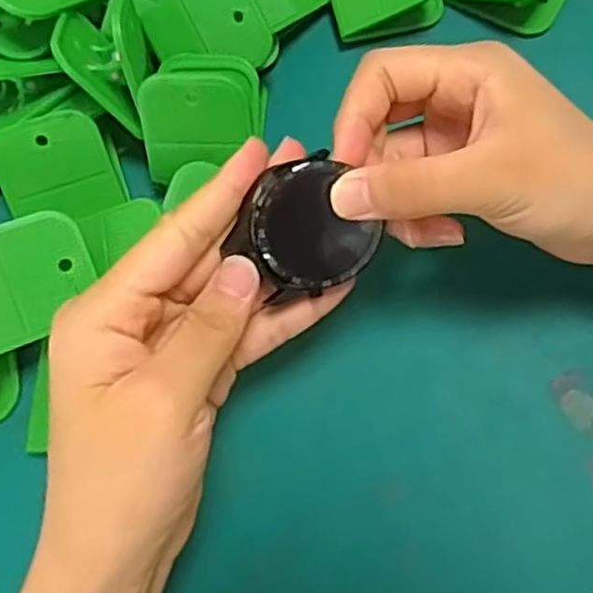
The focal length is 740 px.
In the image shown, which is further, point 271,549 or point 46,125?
point 46,125

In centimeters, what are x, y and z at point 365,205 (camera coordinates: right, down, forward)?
(2.3, -3.0, 24.1)

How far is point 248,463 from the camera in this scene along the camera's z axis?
296 millimetres

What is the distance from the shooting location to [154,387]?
22.6cm

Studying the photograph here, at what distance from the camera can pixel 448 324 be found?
1.035 ft

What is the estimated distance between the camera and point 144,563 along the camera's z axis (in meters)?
0.239

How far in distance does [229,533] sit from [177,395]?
0.088 meters

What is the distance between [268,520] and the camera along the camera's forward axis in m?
0.293

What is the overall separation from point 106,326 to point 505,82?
148 mm

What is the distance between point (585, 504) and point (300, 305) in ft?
0.455

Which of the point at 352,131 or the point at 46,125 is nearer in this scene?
the point at 352,131

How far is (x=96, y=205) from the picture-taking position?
0.336 m

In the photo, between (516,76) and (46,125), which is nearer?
(516,76)

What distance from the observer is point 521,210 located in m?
0.232

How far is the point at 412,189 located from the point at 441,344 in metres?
0.101

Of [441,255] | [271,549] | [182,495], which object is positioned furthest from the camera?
[441,255]

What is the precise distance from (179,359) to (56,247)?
104 mm

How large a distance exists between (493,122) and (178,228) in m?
0.109

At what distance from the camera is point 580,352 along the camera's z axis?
305 millimetres

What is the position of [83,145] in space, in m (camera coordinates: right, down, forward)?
(-0.092, -0.067, 0.328)

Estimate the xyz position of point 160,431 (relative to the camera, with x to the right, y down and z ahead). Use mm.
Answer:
(-37, 36, 223)

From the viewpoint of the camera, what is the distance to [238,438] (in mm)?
297

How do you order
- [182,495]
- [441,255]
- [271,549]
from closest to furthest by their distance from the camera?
[182,495]
[271,549]
[441,255]
